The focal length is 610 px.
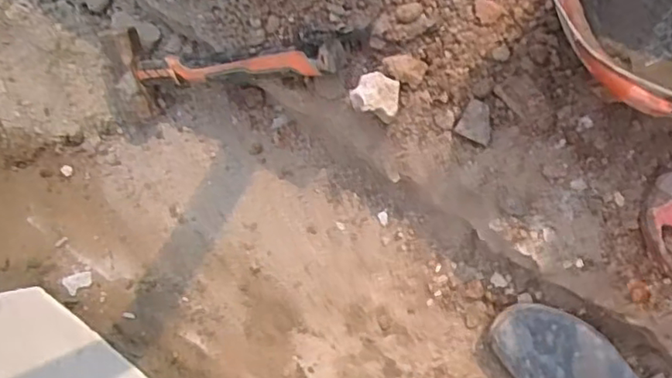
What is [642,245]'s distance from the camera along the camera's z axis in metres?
0.601

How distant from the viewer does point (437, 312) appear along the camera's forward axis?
74.6 cm

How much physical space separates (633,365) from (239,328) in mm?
465

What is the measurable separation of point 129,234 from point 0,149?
19.3 cm

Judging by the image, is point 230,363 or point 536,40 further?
point 230,363

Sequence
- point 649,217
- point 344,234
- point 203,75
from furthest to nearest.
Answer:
1. point 344,234
2. point 203,75
3. point 649,217

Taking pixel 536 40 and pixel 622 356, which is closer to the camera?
pixel 536 40

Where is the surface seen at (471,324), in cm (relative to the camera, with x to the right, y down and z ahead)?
(16.2, 16.2, 72.9)

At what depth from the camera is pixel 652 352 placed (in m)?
0.681

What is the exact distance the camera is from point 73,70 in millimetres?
744

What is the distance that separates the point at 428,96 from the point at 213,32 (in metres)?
0.250

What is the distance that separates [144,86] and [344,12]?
263 mm

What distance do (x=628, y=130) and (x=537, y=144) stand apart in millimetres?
90

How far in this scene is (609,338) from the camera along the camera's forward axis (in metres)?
0.685

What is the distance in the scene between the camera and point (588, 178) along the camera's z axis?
0.614 meters

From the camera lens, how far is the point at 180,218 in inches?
30.02

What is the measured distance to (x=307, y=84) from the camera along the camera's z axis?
0.669m

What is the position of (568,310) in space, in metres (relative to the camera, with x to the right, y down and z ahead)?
(0.265, 0.138, 0.692)

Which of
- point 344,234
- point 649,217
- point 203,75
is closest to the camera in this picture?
point 649,217

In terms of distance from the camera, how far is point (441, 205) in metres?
0.692

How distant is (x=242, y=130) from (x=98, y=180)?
0.196 metres

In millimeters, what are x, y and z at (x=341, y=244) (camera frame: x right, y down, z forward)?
(6, 69, 754)

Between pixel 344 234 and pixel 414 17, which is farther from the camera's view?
pixel 344 234
